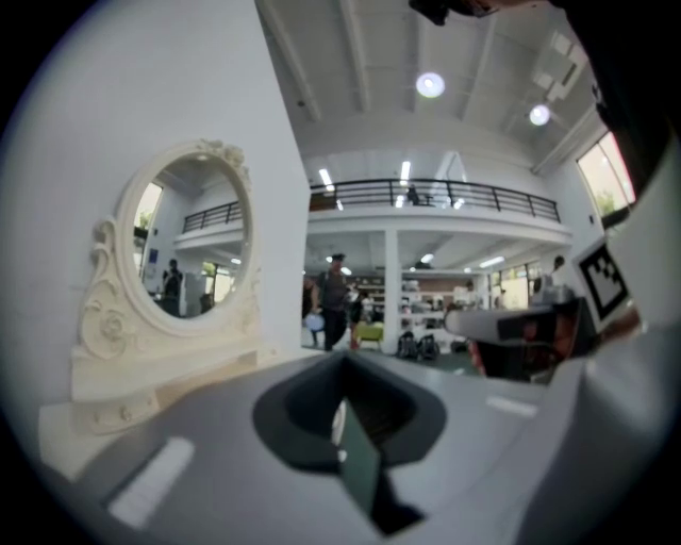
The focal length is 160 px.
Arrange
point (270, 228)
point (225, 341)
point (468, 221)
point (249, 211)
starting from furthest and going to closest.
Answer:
point (468, 221) → point (270, 228) → point (249, 211) → point (225, 341)

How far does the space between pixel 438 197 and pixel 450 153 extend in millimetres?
1892

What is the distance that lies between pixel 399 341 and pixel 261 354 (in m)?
2.630

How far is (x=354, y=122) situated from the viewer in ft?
9.851

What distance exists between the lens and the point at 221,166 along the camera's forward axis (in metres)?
0.459

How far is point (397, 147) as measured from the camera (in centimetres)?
344.4

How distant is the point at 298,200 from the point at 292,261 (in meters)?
0.482

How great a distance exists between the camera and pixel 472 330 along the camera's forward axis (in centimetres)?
11.9

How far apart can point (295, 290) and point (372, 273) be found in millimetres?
5283

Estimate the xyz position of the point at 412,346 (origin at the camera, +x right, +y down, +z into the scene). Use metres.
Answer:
(1.165, 1.212, 2.375)

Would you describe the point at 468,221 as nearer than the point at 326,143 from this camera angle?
Yes

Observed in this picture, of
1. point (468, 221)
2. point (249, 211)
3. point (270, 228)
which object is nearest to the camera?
point (249, 211)

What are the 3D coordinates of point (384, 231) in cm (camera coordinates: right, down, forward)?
(83.6, -79.2, 298.1)

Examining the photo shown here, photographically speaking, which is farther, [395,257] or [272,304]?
[395,257]

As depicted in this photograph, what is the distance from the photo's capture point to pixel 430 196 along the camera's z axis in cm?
316.5

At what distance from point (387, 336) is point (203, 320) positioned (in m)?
2.902

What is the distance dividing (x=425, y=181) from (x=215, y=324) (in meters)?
4.312

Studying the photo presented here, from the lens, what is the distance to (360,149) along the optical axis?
3661 mm

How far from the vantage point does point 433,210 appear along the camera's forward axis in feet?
9.049

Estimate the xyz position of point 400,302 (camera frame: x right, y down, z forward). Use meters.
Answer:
(1.118, 0.569, 2.892)

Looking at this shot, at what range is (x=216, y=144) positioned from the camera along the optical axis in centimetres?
38.6

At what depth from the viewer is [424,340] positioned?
232.7 centimetres

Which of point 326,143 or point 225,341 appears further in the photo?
point 326,143
